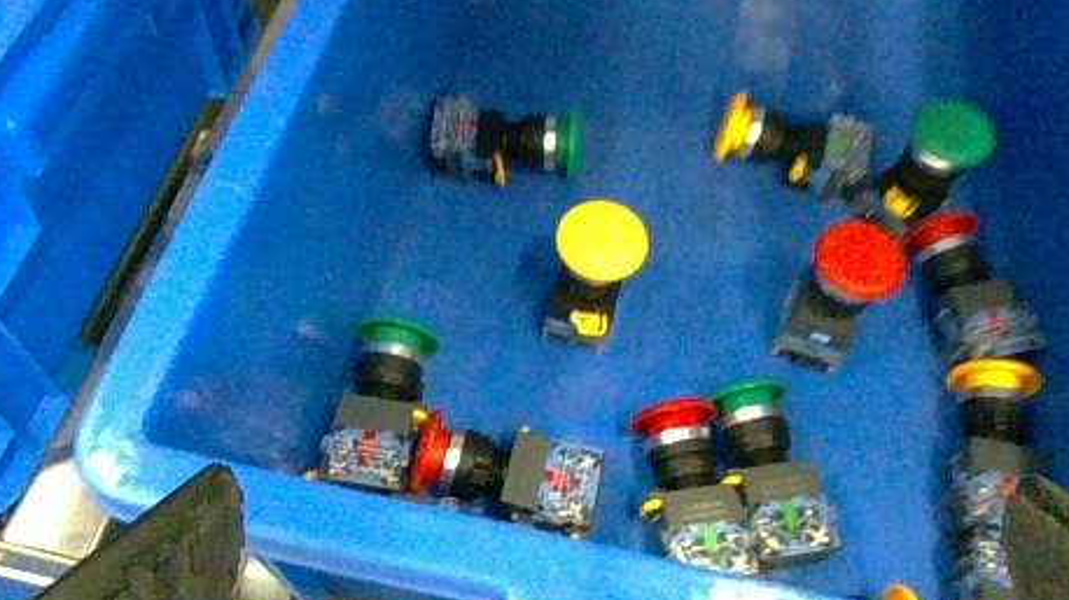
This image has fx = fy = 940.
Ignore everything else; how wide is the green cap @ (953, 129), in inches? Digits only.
1.5
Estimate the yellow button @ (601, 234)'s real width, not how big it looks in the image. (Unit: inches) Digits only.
1.5
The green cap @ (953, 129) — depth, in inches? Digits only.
17.3
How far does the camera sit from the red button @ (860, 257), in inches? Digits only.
15.6
